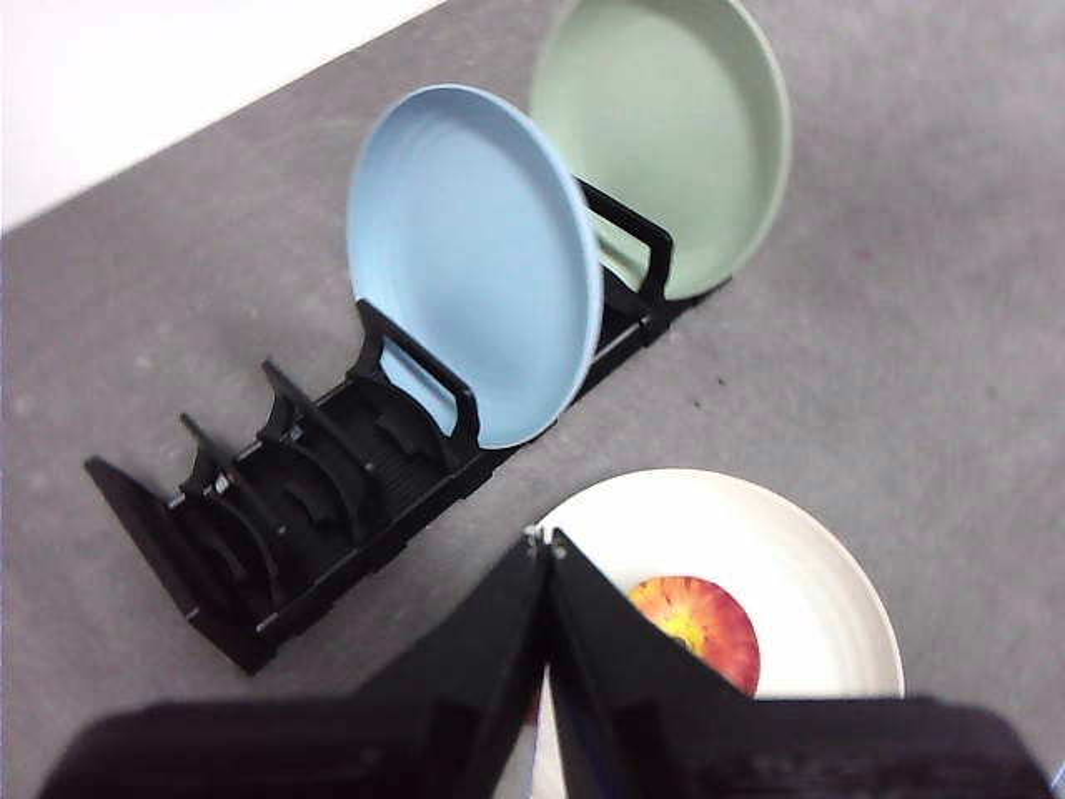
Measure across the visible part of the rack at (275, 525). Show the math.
Real size ≈ 17.4 cm
Edges: (159, 576), (436, 360)
Apparent size = √((436 - 159)² + (576 - 360)²) = 351 px
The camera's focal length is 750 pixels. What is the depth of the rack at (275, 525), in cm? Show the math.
Depth = focal length · real size / apparent size = 750 · 17.4 / 351 = 37.2 cm
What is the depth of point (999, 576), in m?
0.412
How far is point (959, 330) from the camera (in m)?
0.512
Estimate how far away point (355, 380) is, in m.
0.489
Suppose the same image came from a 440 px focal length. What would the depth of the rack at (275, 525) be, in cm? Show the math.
Depth = focal length · real size / apparent size = 440 · 17.4 / 351 = 21.8 cm
